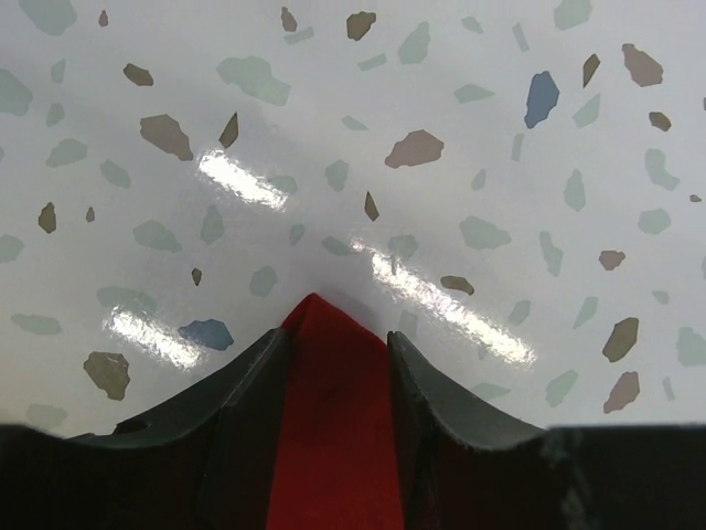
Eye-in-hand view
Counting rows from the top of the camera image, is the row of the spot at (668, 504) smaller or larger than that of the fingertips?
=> The row number is larger for the spot at (668, 504).
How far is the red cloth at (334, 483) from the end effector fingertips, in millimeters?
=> About 62 millimeters from the red cloth at (334, 483).
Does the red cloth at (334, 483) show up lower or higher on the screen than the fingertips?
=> The red cloth at (334, 483) is lower in the image.
